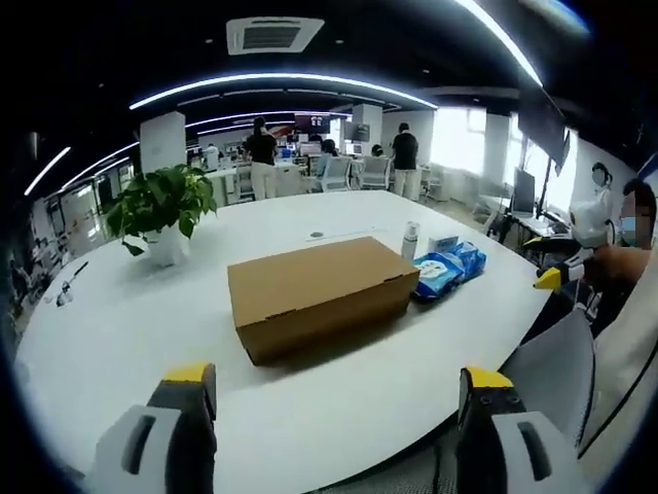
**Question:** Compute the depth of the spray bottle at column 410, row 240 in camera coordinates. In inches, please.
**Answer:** approx. 18.9 inches

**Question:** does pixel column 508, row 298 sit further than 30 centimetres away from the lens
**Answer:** yes

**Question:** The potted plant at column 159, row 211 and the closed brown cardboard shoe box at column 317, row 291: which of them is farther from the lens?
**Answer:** the potted plant

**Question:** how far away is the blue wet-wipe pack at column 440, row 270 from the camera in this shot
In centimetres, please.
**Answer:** approx. 44.1 centimetres

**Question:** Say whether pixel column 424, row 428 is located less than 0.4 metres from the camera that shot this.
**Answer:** yes

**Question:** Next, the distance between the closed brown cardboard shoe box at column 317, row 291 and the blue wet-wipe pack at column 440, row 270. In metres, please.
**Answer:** approx. 0.292 metres

